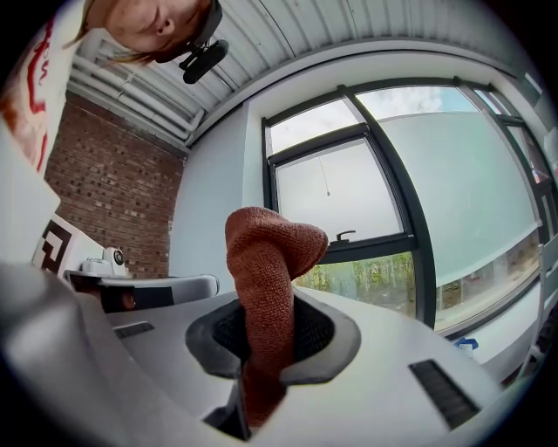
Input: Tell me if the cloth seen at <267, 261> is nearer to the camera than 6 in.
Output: yes
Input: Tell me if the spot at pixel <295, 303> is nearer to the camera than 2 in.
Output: no
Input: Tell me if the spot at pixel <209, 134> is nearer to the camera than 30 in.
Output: no
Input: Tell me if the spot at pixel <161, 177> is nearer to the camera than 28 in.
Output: no
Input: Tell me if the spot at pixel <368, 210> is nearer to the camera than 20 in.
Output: no
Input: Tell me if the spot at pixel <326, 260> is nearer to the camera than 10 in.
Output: no
